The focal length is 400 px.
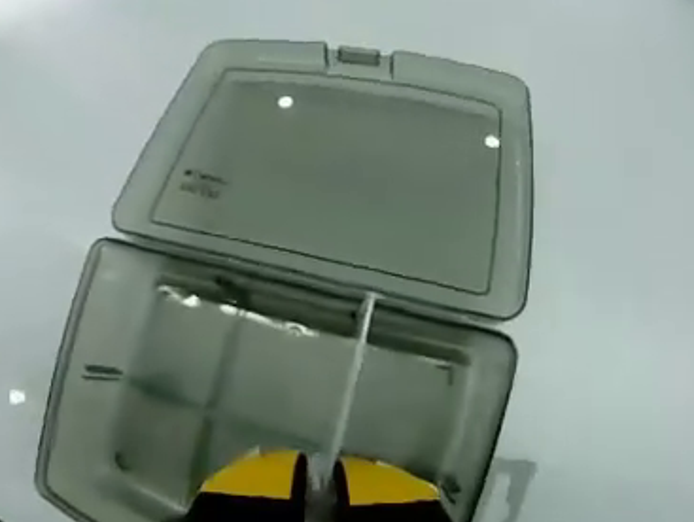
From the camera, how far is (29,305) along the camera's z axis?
0.183 m

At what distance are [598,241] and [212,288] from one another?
0.187 metres

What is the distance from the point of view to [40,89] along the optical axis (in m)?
0.238

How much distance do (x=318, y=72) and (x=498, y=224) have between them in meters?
0.108

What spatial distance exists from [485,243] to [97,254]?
15.1cm

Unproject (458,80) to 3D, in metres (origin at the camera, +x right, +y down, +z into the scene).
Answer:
(0.052, -0.084, 0.167)

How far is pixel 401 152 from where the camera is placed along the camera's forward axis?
0.161 meters

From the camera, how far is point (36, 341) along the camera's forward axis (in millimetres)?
176

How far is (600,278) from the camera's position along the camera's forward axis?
0.166 m

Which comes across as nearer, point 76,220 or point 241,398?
point 241,398

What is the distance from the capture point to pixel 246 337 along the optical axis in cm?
16.8

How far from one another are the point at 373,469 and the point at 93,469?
14.3cm

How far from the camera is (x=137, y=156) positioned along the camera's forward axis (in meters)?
0.205

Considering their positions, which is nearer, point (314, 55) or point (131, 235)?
point (131, 235)

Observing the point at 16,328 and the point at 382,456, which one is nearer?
the point at 382,456

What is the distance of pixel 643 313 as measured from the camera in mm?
159

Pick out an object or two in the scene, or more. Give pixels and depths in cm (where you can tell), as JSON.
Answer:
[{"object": "open box", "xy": [84, 384], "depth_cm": 13.7}, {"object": "clear divider", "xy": [350, 364]}]

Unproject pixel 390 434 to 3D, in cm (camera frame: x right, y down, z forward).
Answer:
(1.9, 7.1, 15.3)
